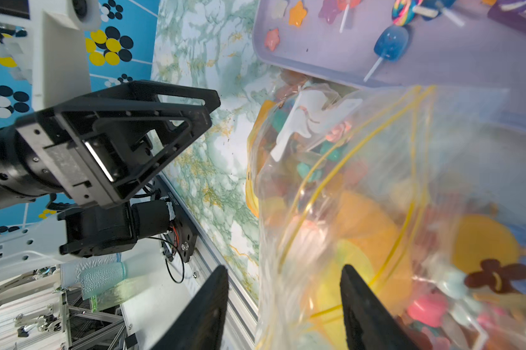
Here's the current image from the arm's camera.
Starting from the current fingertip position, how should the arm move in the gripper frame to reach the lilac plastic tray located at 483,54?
12.7 centimetres to the right; 8.2 centimetres up; 8.4 centimetres forward.
